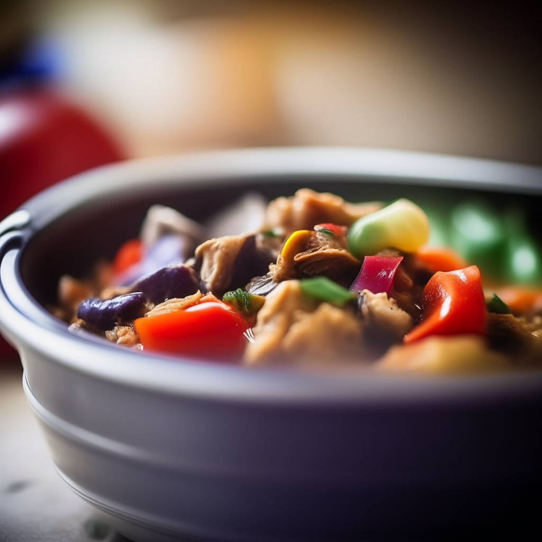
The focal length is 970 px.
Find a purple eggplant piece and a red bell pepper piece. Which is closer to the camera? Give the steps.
Purple eggplant piece: at (158, 257), depth ≈ 33.6 cm
Red bell pepper piece: at (196, 332), depth ≈ 26.4 cm
Comparison: 26.4 < 33.6
Answer: red bell pepper piece
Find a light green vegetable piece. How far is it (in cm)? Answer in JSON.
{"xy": [389, 229], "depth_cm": 28.9}
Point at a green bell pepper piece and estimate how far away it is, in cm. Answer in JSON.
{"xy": [326, 290], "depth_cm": 25.8}
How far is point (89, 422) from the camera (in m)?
0.232
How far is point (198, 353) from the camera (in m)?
0.264
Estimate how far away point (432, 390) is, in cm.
20.7
